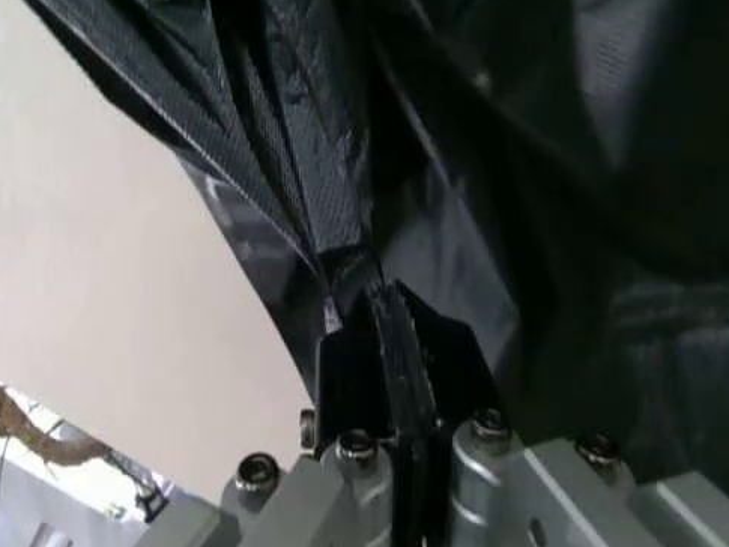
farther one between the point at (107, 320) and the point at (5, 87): The point at (107, 320).
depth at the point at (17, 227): 14.8 in.
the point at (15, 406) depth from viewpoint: 36.0 in.
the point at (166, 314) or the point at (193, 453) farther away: The point at (193, 453).
